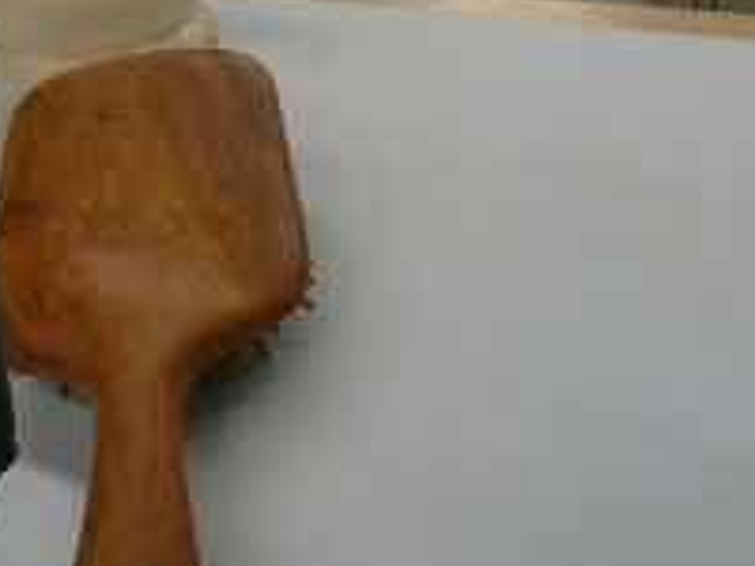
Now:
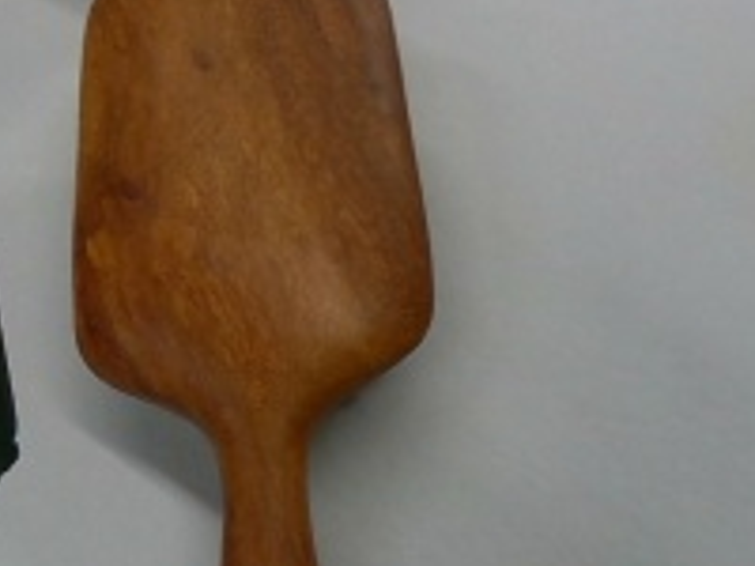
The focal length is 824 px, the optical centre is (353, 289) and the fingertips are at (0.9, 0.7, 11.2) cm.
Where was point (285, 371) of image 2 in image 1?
[158, 319]
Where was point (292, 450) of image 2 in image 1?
[164, 386]
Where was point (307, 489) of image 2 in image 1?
[183, 431]
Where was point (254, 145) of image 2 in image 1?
[143, 163]
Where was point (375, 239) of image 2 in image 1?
[249, 220]
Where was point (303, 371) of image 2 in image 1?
[176, 318]
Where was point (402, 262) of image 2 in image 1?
[273, 236]
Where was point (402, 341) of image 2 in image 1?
[274, 298]
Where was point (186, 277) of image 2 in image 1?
[73, 257]
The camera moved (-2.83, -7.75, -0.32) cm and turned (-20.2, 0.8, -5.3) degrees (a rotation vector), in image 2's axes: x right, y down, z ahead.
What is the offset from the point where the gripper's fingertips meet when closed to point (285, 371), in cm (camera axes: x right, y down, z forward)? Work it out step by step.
Match in image 1: (158, 319)
Lens distortion: small
Corrected for the turn = (158, 319) rotated by (20.2, -0.8, 5.3) degrees = (147, -1)
Parallax in y = -1 − 371 = -372 px
Pixels from centre = -1 − 289 = -290 px
Depth = (focal length × move down − pixels from centre × move ahead) ÷ parallax = (824 × (-7.75) − (-290) × (-0.32)) ÷ (-372) = (-6386 − 92.8) ÷ (-372) = -6478.8 ÷ (-372) = 17.4 cm
Right of the camera = (x − centre x) × depth ÷ focal length = (285 − 353) × 17.4 ÷ 824 = -1.4 cm
Down from the camera = (y − centre y) × depth ÷ focal length = (371 − 289) × 17.4 ÷ 824 = 1.7 cm
From the fingertips = (right, down, depth) − fingertips = (-1.4, 1.7, 17.4) − (0.9, 0.7, 11.2) = (-2.3, 1.0, 6.2) cm
Between the fingers? no
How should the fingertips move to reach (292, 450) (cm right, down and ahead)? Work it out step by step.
Match in image 1: (164, 386)
Lens distortion: small
Corrected for the turn = (164, 386) rotated by (20.2, -0.8, 5.3) degrees = (152, 72)
Parallax in y = 72 − 450 = -378 px
Pixels from centre = 72 − 289 = -217 px
Depth = (focal length × move down − pixels from centre × move ahead) ÷ parallax = (824 × (-7.75) − (-217) × (-0.32)) ÷ (-378) = (-6386 − 69.44) ÷ (-378) = -6455.44 ÷ (-378) = 17.1 cm
Right of the camera = (x − centre x) × depth ÷ focal length = (292 − 353) × 17.1 ÷ 824 = -1.3 cm
Down from the camera = (y − centre y) × depth ÷ focal length = (450 − 289) × 17.1 ÷ 824 = 3.3 cm
From the fingertips = (right, down, depth) − fingertips = (-1.3, 3.3, 17.1) − (0.9, 0.7, 11.2) = (-2.2, 2.6, 5.9) cm
Between the fingers? no
